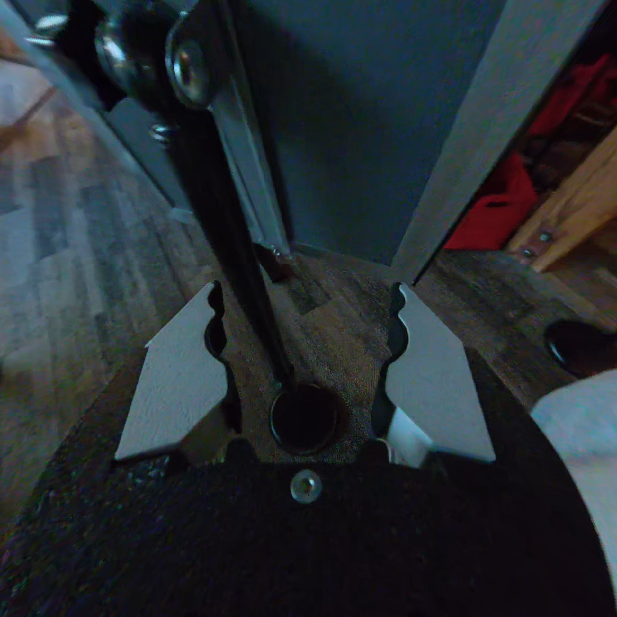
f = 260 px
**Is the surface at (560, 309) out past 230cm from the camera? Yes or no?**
no

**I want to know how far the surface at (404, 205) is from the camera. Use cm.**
roughly 14.2cm

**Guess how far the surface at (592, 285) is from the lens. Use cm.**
roughly 113.6cm

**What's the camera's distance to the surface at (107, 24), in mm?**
roughly 78mm

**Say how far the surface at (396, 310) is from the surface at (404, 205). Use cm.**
roughly 6.9cm

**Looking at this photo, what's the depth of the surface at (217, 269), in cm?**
roughly 127.3cm

